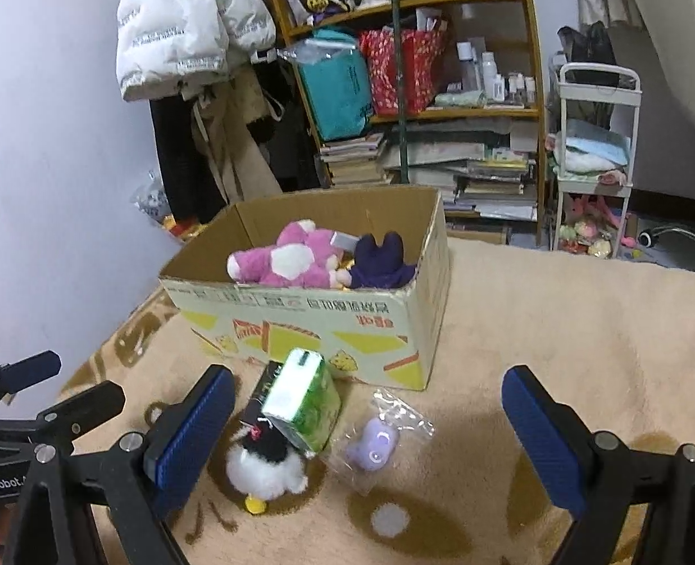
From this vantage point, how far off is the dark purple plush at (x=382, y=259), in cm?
26.9 cm
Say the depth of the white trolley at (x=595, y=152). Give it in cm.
62.1 cm
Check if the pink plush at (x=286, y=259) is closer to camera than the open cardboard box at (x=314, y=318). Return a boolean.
false
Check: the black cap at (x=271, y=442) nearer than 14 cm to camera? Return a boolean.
false
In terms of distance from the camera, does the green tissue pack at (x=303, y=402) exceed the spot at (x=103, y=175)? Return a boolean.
false
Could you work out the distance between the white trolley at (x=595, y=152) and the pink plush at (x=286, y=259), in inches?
30.1 in
